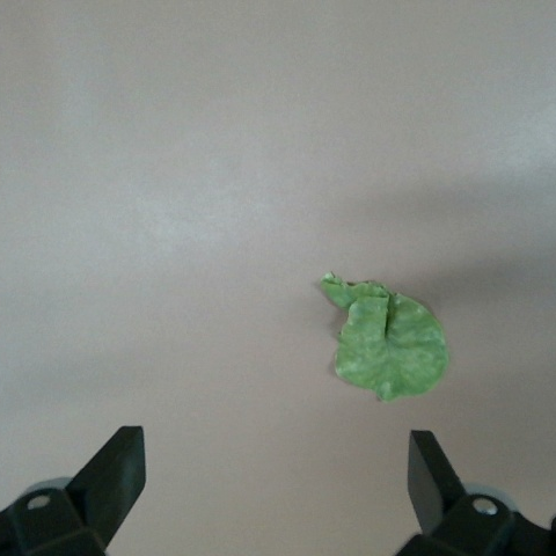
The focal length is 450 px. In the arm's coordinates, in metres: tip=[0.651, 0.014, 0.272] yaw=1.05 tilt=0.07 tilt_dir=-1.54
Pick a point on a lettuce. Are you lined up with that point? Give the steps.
Lettuce: at (389, 342)
Going straight down, the gripper lands at: (312, 311)
Error right in the image ≈ 0.075 m
Error up in the image ≈ -0.030 m
Image right, in the arm's axes = (cos(yaw), sin(yaw)) = (cos(1.05), sin(1.05)) = (0.498, 0.867)
Image up, in the arm's axes = (-sin(yaw), cos(yaw)) = (-0.867, 0.498)
Move = error right * image right + error up * image up = 0.075 * (0.498, 0.867) + (-0.030) * (-0.867, 0.498) = (0.063, 0.050) m
Target = tip + move = (0.651, 0.014) + (0.063, 0.050) = (0.714, 0.064) m
Distance to move = sqrt(0.063^2 + 0.050^2) = 0.080 m
Lined up (within 0.02 m)? 0.080 >= 0.02, so no
